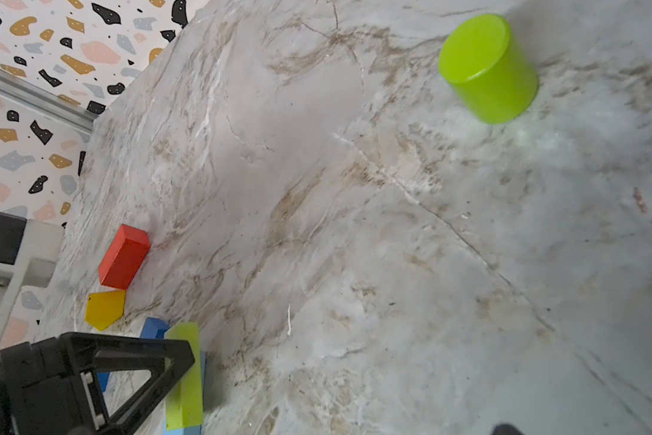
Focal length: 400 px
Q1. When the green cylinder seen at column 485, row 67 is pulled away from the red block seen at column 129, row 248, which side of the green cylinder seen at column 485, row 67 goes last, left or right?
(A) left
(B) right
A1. A

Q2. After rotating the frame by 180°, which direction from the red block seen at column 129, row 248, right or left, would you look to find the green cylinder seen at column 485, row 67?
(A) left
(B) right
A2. A

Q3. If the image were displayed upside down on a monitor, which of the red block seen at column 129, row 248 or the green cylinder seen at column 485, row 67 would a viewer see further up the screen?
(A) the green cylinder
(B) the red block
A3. B

